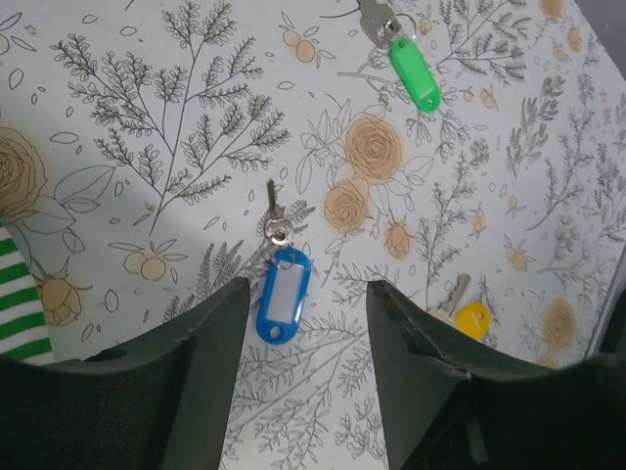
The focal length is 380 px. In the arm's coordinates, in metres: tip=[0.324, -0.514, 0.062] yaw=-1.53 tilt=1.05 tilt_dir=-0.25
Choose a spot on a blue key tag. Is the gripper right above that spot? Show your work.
Blue key tag: at (290, 264)
Where the gripper would land: (266, 286)
Offset right in the image: about 0.012 m
Offset up in the image: about 0.011 m
Image right, in the arm's axes = (cos(yaw), sin(yaw)) = (cos(-1.53), sin(-1.53)) = (0.041, -0.999)
Image up, in the arm's axes = (-sin(yaw), cos(yaw)) = (0.999, 0.041)
Move = offset right * image right + offset up * image up = 0.012 * (0.041, -0.999) + 0.011 * (0.999, 0.041) = (0.011, -0.012) m
New position = tip + move = (0.324, -0.514) + (0.011, -0.012) = (0.335, -0.526) m
Length of the move = sqrt(0.011^2 + (-0.012)^2) = 0.016 m
Lined up (within 0.02 m)? 0.016 < 0.02, so yes
